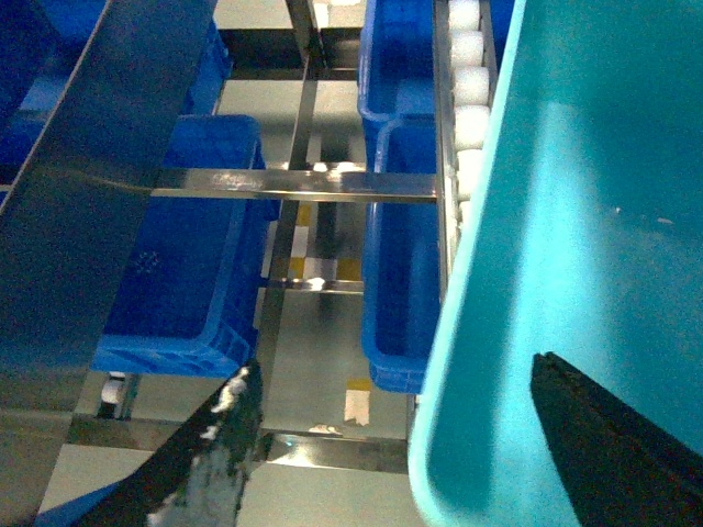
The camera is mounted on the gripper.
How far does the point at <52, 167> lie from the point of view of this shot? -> 21.7 cm
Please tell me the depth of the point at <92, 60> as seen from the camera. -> 24.6 cm
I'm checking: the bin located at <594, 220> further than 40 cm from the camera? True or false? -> false
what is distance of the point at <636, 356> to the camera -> 19.4 cm
